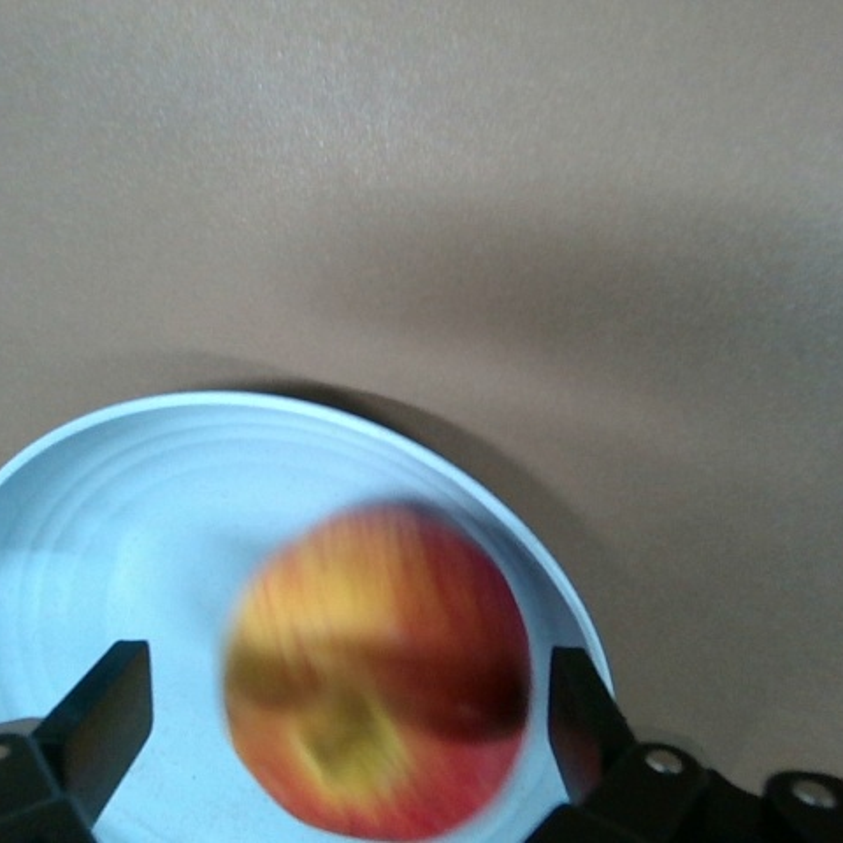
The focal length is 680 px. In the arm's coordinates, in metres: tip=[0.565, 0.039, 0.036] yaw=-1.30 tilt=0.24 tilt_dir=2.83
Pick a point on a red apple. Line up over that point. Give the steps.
Red apple: pixel (380, 694)
Where the gripper would land: (350, 686)
Offset right in the picture ≈ 0.010 m
Offset up in the picture ≈ 0.011 m
Picture right, in the arm's axes = (cos(yaw), sin(yaw)) = (cos(-1.30), sin(-1.30)) = (0.267, -0.964)
Picture up, in the arm's axes = (-sin(yaw), cos(yaw)) = (0.964, 0.267)
Move = offset right × picture right + offset up × picture up = 0.010 × (0.267, -0.964) + 0.011 × (0.964, 0.267) = (0.013, -0.007) m
Target = tip + move = (0.565, 0.039) + (0.013, -0.007) = (0.578, 0.032) m
Distance to move = √(0.013² + (-0.007)²) = 0.015 m
Lined up before moving (within 0.02 m)? 0.015 < 0.02, so yes
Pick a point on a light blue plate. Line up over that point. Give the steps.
Light blue plate: pixel (92, 562)
Where the gripper would land: (350, 686)
Offset right in the picture ≈ -0.088 m
Offset up in the picture ≈ 0.009 m
Picture right, in the arm's axes = (cos(yaw), sin(yaw)) = (cos(-1.30), sin(-1.30)) = (0.267, -0.964)
Picture up, in the arm's axes = (-sin(yaw), cos(yaw)) = (0.964, 0.267)
Move = offset right × picture right + offset up × picture up = -0.088 × (0.267, -0.964) + 0.009 × (0.964, 0.267) = (-0.015, 0.087) m
Target = tip + move = (0.565, 0.039) + (-0.015, 0.087) = (0.550, 0.126) m
Distance to move = √((-0.015)² + 0.087²) = 0.088 m
Lined up before moving (within 0.02 m)? 0.088 ≥ 0.02, so no
